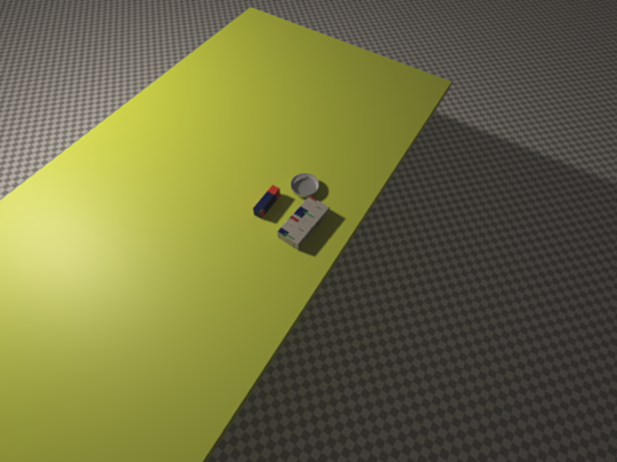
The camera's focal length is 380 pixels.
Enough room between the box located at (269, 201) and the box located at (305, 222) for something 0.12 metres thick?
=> no
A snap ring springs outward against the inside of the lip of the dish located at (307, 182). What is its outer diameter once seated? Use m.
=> 0.07
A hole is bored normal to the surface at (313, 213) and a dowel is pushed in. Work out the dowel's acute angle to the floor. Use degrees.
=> 90
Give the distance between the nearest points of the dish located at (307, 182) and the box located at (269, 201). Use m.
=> 0.03
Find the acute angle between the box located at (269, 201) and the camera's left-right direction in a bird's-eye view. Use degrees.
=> 59
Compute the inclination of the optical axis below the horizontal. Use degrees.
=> 59
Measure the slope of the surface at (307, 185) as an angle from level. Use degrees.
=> 1
